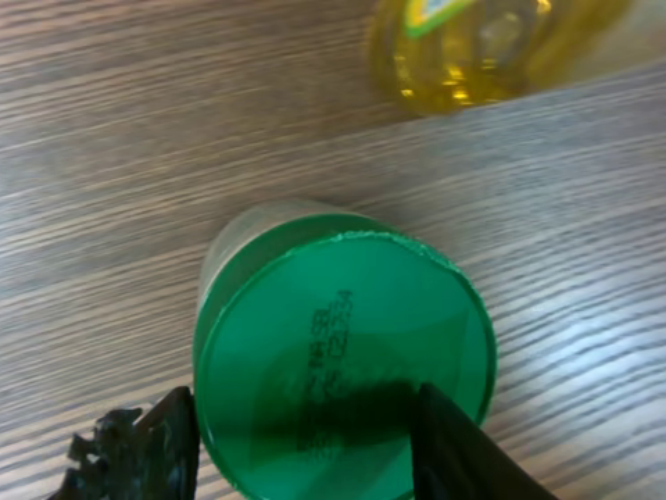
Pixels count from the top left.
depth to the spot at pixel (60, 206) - 15.1 centimetres.
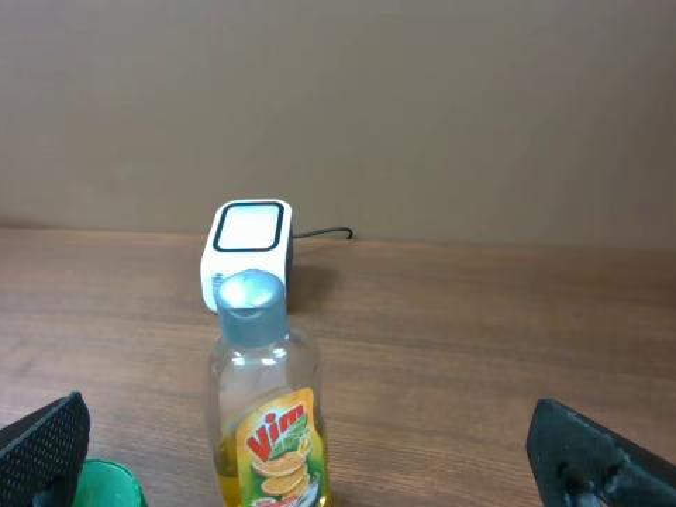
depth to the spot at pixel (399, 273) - 55.5 centimetres.
